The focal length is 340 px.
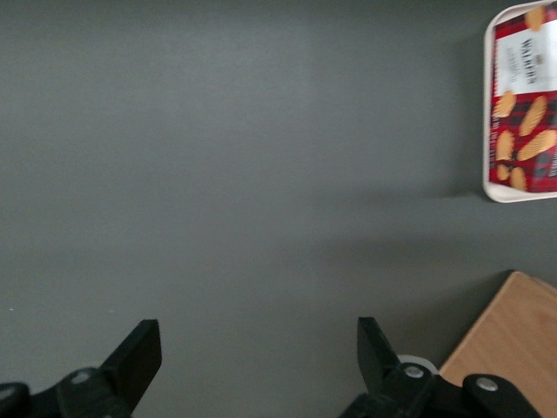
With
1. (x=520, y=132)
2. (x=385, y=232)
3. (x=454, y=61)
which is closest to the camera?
(x=520, y=132)

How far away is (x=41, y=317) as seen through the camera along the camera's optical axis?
65.6cm

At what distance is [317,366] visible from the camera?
629mm

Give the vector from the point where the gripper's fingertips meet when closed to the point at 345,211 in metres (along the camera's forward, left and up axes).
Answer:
(0.378, -0.115, 0.056)

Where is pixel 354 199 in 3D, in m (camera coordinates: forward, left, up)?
(0.535, -0.117, 0.022)

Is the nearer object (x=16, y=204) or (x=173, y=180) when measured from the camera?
(x=173, y=180)

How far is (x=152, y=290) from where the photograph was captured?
61.6 centimetres

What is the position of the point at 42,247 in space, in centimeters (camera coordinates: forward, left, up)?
(61.2, 43.6, -6.2)

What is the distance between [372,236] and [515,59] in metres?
0.303

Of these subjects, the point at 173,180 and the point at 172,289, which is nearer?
the point at 173,180

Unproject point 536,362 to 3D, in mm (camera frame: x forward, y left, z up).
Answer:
(435, -330, -193)

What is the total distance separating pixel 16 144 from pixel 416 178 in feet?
2.145

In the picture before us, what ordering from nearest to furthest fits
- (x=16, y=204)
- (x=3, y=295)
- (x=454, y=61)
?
(x=454, y=61) < (x=16, y=204) < (x=3, y=295)

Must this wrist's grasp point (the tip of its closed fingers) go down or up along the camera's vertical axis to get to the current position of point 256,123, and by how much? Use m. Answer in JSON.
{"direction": "up", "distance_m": 0.190}

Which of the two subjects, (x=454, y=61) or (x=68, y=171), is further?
(x=68, y=171)

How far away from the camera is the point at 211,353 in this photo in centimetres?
64.3

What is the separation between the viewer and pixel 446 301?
1.865 ft

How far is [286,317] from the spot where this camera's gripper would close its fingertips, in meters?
0.463

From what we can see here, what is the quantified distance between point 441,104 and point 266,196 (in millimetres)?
293

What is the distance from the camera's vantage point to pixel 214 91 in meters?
0.509

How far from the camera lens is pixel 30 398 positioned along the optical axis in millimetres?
101

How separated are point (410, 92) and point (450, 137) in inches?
3.52

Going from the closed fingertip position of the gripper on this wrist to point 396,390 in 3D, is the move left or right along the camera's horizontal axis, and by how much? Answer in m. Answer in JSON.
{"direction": "right", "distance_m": 0.045}

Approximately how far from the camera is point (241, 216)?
560 millimetres

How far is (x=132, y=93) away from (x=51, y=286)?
0.400 meters

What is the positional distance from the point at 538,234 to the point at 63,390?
631 millimetres

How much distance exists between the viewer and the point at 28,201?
0.589 metres
